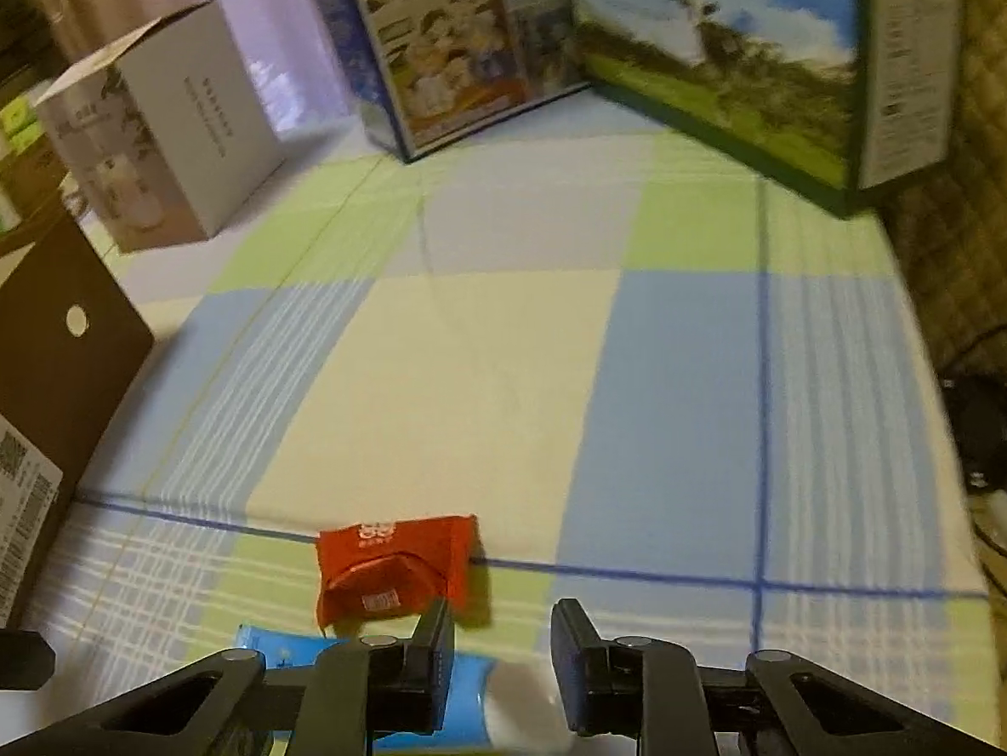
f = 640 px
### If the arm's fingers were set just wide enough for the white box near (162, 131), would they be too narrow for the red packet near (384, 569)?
No

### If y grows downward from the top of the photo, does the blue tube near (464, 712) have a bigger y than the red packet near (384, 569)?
Yes

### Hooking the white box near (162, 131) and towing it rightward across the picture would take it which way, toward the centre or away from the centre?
Toward the centre

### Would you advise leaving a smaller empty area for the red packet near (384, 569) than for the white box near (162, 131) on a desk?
Yes

